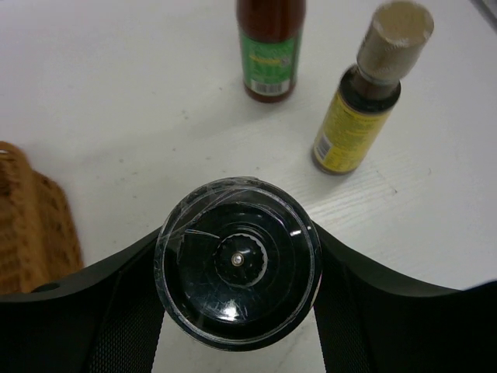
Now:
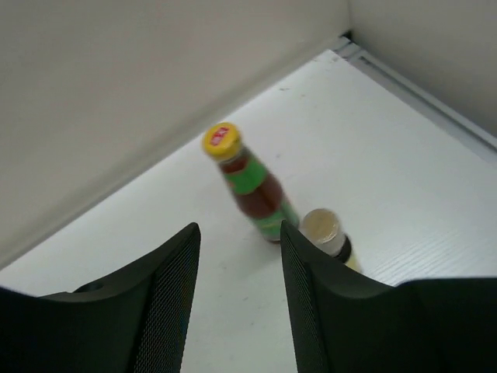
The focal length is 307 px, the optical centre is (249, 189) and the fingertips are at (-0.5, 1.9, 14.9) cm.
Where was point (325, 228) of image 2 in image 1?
[409, 30]
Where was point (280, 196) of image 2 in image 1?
[302, 18]
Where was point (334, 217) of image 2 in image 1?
[428, 21]
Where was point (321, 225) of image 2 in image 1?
[403, 25]
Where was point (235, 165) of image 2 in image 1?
out of view
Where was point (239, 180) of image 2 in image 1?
out of view
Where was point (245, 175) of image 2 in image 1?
out of view
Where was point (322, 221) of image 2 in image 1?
[407, 19]
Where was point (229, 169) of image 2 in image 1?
out of view
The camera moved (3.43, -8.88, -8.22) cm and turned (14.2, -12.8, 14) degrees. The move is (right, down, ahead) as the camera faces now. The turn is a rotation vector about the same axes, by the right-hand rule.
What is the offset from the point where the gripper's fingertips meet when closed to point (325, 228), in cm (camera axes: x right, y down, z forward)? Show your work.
In image 1: (409, 30)
Lens distortion: small
Corrected for the turn = (409, 30) rotated by (-14.2, 12.8, -14) degrees = (445, 61)
Shift in y = 61 - 228 = -167 px
Pixels from centre = 61 - 189 = -128 px
Depth = (focal length × move down - pixels from centre × move ahead) / shift = (307 × (-8.88) - (-128) × (-8.22)) / (-167) = (-2726.16 - 1052.16) / (-167) = -3778.32 / (-167) = 22.6 cm
Right of the camera = (x - centre x) × depth / focal length = (325 - 249) × 22.6 / 307 = 5.6 cm
Down from the camera = (y - centre y) × depth / focal length = (228 - 189) × 22.6 / 307 = 2.9 cm
Offset = (right, down, depth) - fingertips = (5.6, 2.9, 22.6) - (-0.5, 1.9, 14.9) = (6.1, 1.0, 7.7) cm
Between the fingers? no
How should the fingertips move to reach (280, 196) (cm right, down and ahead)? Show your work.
In image 1: (302, 18)
Lens distortion: small
Corrected for the turn = (302, 18) rotated by (-14.2, 12.8, -14) degrees = (334, 86)
Shift in y = 86 - 196 = -110 px
Pixels from centre = 86 - 189 = -103 px
Depth = (focal length × move down - pixels from centre × move ahead) / shift = (307 × (-8.88) - (-103) × (-8.22)) / (-110) = (-2726.16 - 846.66) / (-110) = -3572.82 / (-110) = 32.5 cm
Right of the camera = (x - centre x) × depth / focal length = (280 - 249) × 32.5 / 307 = 3.3 cm
Down from the camera = (y - centre y) × depth / focal length = (196 - 189) × 32.5 / 307 = 0.7 cm
Offset = (right, down, depth) - fingertips = (3.3, 0.7, 32.5) - (-0.5, 1.9, 14.9) = (3.8, -1.2, 17.6) cm
Between the fingers? no
